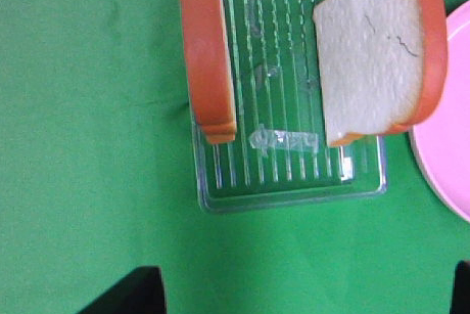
<question>Is your hand currently to the right of the bread slice near [380, 30]?
Options: Yes | No</question>
<answer>No</answer>
<question>Which vertical direction in image space increases the gripper's clearance from the bread slice near [380, 30]?
Options: down | up</question>
<answer>down</answer>
